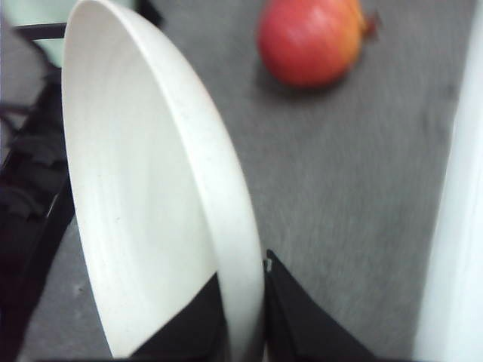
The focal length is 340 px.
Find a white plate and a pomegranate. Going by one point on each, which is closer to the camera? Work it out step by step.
White plate: at (167, 220), depth: about 19.3 cm
Pomegranate: at (309, 41), depth: about 24.7 cm
Compare the depths: 19.3 < 24.7
Closer: white plate
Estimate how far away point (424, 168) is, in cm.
23.3
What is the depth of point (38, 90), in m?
0.45
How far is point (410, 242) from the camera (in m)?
0.22
